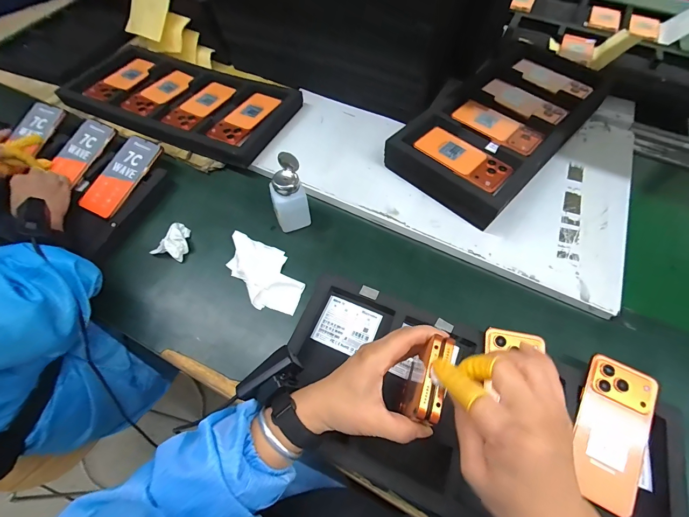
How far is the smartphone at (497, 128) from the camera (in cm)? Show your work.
Opposite edges: (457, 108), (537, 147)
Actual span across the line of sight ≈ 16.5 cm
Apparent span = √((537 - 457)² + (147 - 108)²) = 89 px
Focal length ≈ 320 px
Distance from the camera = focal length · actual span / apparent span = 320 · 16.5 / 89 = 59.3 cm
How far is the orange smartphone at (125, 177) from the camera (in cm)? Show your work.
Opposite edges: (148, 140), (92, 213)
Actual span across the line of sight ≈ 16.4 cm
Apparent span = √((148 - 92)² + (213 - 140)²) = 92 px
Distance from the camera = focal length · actual span / apparent span = 320 · 16.4 / 92 = 57.0 cm
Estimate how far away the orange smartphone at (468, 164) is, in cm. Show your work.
Opposite edges: (423, 135), (504, 182)
Actual span across the line of sight ≈ 15.9 cm
Apparent span = √((504 - 423)² + (182 - 135)²) = 94 px
Distance from the camera = focal length · actual span / apparent span = 320 · 15.9 / 94 = 54.1 cm
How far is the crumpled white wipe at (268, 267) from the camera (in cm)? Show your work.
Opposite edges: (226, 263), (301, 297)
Actual span across the line of sight ≈ 13.0 cm
Apparent span = √((301 - 226)² + (297 - 263)²) = 82 px
Distance from the camera = focal length · actual span / apparent span = 320 · 13.0 / 82 = 50.7 cm
